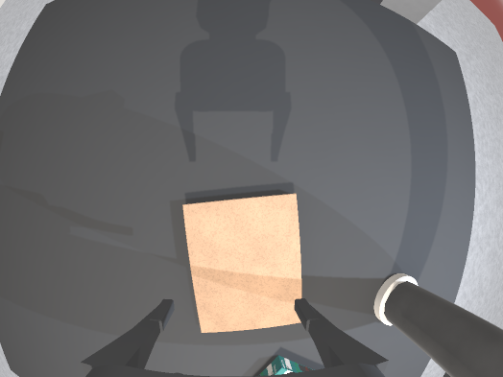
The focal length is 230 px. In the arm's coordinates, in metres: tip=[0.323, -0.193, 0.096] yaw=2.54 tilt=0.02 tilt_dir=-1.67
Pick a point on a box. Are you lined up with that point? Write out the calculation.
Box: pixel (245, 262)
Where the gripper would land: (235, 258)
Offset right in the image ≈ 0.013 m
Offset up in the image ≈ -0.006 m
Image right, in the arm's axes = (cos(yaw), sin(yaw)) = (cos(2.54), sin(2.54)) = (-0.824, 0.566)
Image up, in the arm's axes = (-sin(yaw), cos(yaw)) = (-0.566, -0.824)
Move = offset right × image right + offset up × image up = 0.013 × (-0.824, 0.566) + (-0.006) × (-0.566, -0.824) = (-0.007, 0.012) m
New position = tip + move = (0.323, -0.193) + (-0.007, 0.012) = (0.316, -0.181) m
Length of the move = √((-0.007)² + 0.012²) = 0.014 m
Lined up (within 0.02 m)? 0.014 < 0.02, so yes
